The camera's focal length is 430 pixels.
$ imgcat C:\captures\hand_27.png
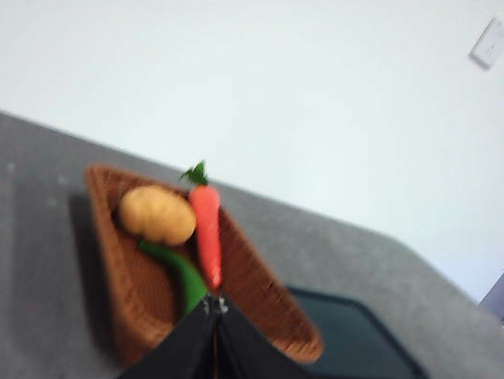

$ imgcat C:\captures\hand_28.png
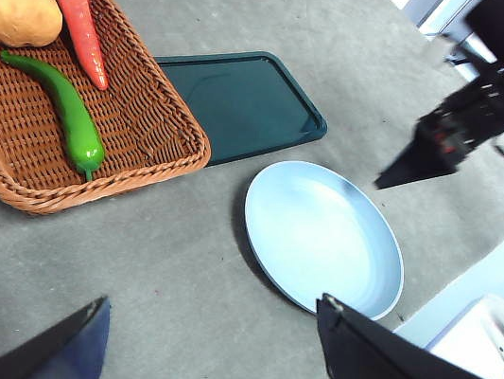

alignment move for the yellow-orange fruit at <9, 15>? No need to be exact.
19cm to the left and 11cm up, roughly.
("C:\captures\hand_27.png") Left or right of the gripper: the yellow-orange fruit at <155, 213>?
My answer: left.
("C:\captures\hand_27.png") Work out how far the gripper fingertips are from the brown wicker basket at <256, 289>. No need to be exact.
33cm away.
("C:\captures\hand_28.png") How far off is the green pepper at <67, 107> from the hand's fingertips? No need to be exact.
32cm.
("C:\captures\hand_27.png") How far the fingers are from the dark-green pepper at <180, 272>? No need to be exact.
I'd put it at 31cm.
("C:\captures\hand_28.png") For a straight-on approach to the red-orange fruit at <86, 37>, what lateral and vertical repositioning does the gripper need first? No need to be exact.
13cm to the left and 9cm up to line up with the red-orange fruit at <86, 37>.
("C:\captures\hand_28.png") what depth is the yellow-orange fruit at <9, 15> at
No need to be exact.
Approximately 40cm.
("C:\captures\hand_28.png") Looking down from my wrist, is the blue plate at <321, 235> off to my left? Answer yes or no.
no
